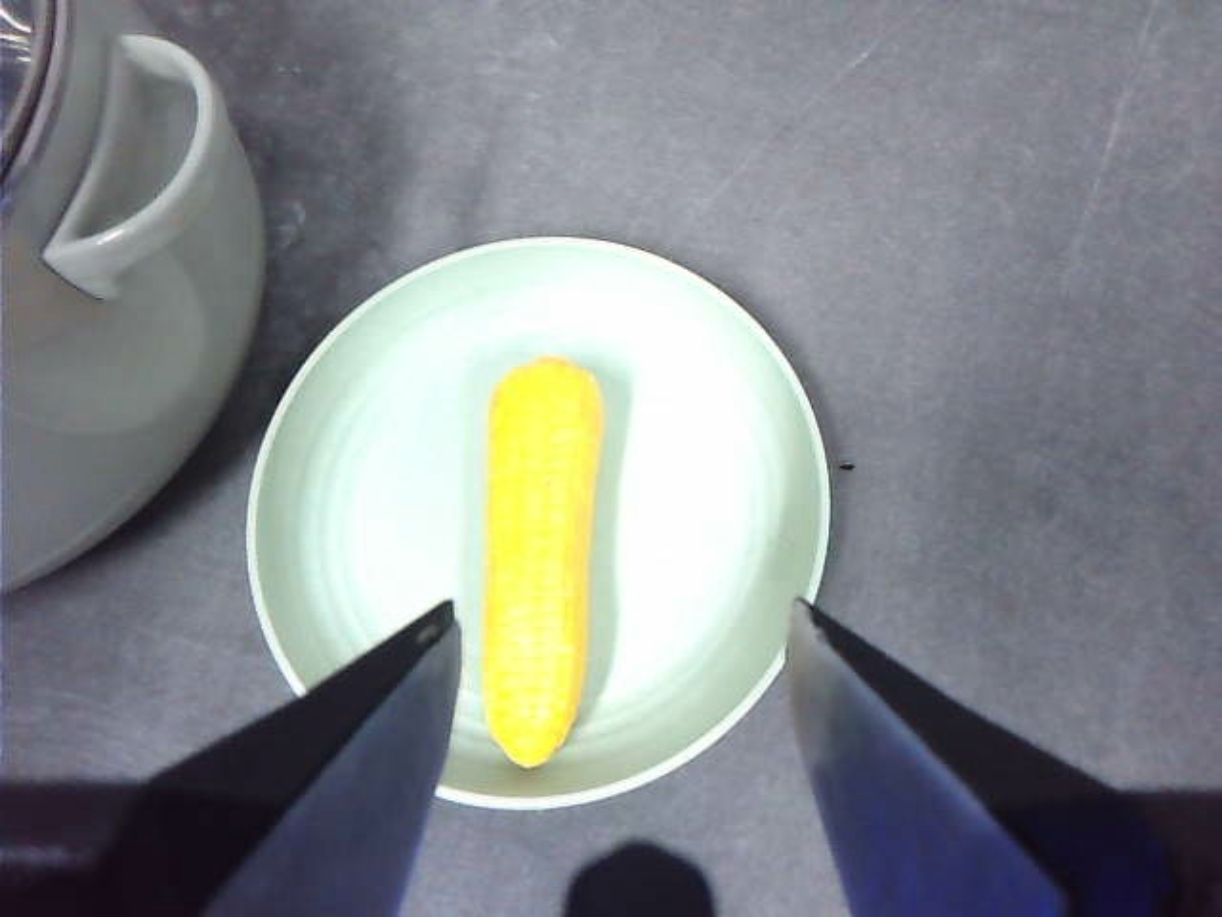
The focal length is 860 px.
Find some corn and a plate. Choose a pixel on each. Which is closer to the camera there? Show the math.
Corn: pixel (539, 556), depth ≈ 27.3 cm
Plate: pixel (363, 362), depth ≈ 32.0 cm
Comparison: 27.3 < 32.0
Closer to the camera: corn
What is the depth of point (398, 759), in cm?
10.1
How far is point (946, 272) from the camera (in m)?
0.336
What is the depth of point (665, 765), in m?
0.269
